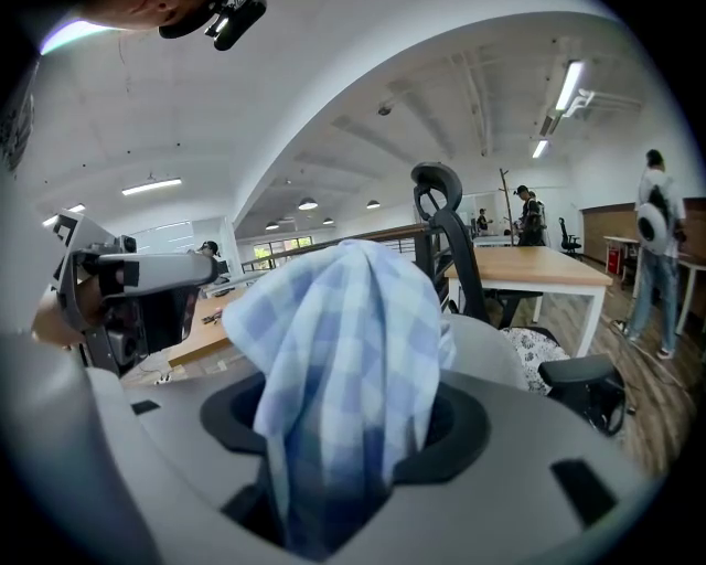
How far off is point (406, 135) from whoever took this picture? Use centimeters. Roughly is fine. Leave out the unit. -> 327
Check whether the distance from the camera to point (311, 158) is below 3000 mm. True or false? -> false
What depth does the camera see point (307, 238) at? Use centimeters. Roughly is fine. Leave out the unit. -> 685
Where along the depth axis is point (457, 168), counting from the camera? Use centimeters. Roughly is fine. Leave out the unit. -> 456
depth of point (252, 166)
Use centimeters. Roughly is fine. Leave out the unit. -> 218
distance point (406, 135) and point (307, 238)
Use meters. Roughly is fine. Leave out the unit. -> 5.16
